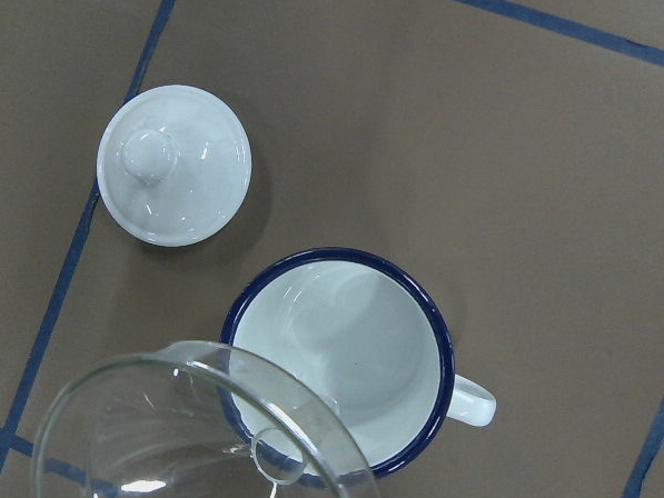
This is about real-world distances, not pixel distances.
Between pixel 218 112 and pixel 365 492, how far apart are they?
253mm

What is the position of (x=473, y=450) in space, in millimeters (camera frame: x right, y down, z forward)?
(89, 128, 324)

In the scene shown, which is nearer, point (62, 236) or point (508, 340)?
point (508, 340)

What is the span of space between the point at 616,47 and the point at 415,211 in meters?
0.159

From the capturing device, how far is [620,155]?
317 millimetres

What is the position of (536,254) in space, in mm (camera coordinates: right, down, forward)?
(128, 3, 322)

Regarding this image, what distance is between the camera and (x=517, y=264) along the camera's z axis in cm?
32.4

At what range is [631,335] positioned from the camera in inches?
12.29

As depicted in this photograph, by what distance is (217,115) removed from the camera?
1.123 ft

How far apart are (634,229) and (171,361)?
0.277 metres

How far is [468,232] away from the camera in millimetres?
329

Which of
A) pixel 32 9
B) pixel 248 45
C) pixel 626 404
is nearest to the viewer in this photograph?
pixel 626 404

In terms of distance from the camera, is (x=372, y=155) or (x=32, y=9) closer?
(x=372, y=155)

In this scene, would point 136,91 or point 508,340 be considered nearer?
point 508,340

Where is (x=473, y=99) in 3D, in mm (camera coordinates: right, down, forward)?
(90, -96, 331)

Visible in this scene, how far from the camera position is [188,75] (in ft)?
1.190

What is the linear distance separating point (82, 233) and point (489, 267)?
28.2cm

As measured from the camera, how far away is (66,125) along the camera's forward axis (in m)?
0.375

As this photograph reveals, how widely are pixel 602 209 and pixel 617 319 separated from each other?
68mm

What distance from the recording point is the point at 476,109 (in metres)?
0.331

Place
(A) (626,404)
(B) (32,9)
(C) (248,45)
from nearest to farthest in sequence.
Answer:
1. (A) (626,404)
2. (C) (248,45)
3. (B) (32,9)

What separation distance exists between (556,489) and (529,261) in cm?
14.2

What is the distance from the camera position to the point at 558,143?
1.057ft
